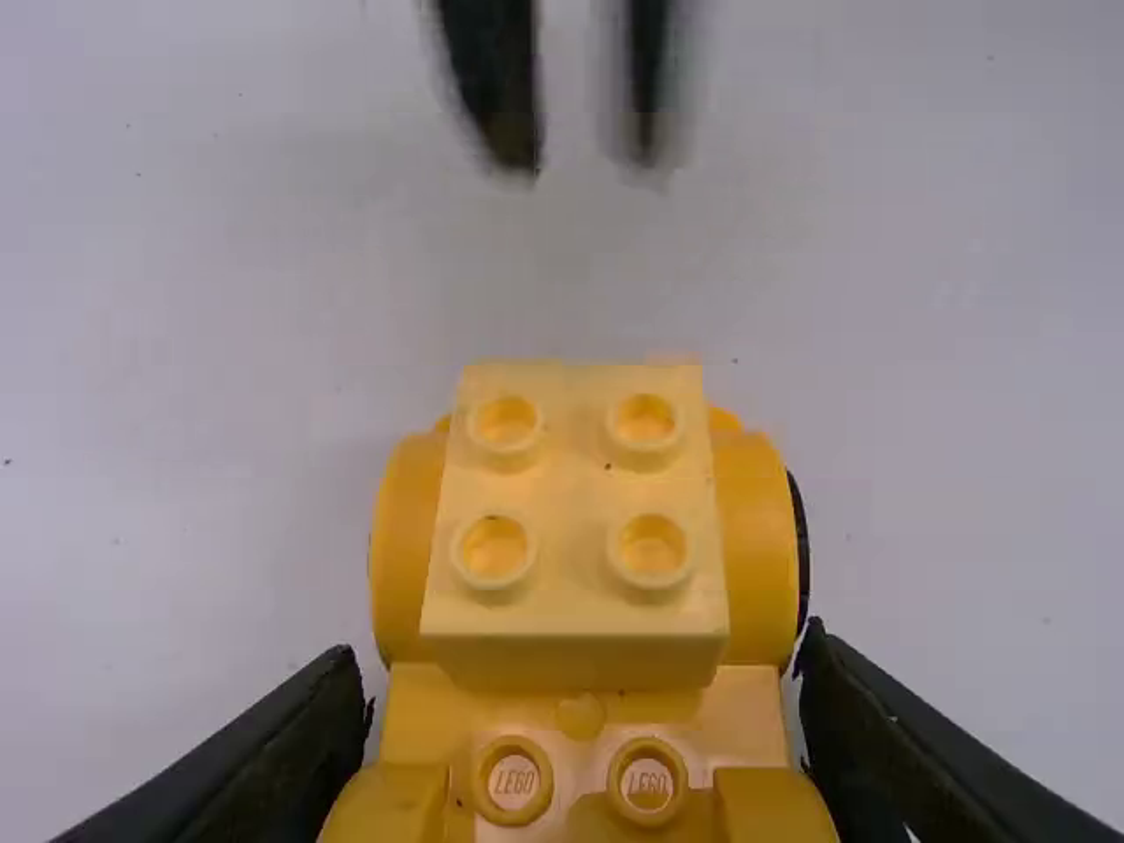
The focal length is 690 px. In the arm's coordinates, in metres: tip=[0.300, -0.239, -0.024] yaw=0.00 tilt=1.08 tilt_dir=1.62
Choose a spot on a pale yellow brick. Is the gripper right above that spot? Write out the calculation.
Pale yellow brick: at (576, 475)
Where the gripper would land: (580, 677)
Offset right in the image ≈ 0.003 m
Offset up in the image ≈ 0.015 m
Image right, in the arm's axes = (cos(yaw), sin(yaw)) = (cos(0.00), sin(0.00)) = (1.000, 0.000)
Image up, in the arm's axes = (-sin(yaw), cos(yaw)) = (0.000, 1.000)
Move = offset right × image right + offset up × image up = 0.003 × (1.000, 0.000) + 0.015 × (0.000, 1.000) = (0.003, 0.015) m
Goal = tip + move = (0.300, -0.239) + (0.003, 0.015) = (0.303, -0.224) m
Length of the move = √(0.003² + 0.015²) = 0.015 m
Lined up (within 0.02 m)? 0.015 < 0.02, so yes
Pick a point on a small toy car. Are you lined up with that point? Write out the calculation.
Small toy car: at (413, 712)
Where the gripper would land: (580, 677)
Offset right in the image ≈ -0.019 m
Offset up in the image ≈ -0.007 m
Image right, in the arm's axes = (cos(yaw), sin(yaw)) = (cos(0.00), sin(0.00)) = (1.000, 0.000)
Image up, in the arm's axes = (-sin(yaw), cos(yaw)) = (0.000, 1.000)
Move = offset right × image right + offset up × image up = -0.019 × (1.000, 0.000) + (-0.007) × (0.000, 1.000) = (-0.019, -0.007) m
Goal = tip + move = (0.300, -0.239) + (-0.019, -0.007) = (0.281, -0.246) m
Length of the move = √((-0.019)² + (-0.007)²) = 0.02025 m
Lined up (within 0.02 m)? 0.02025 ≥ 0.02, so no
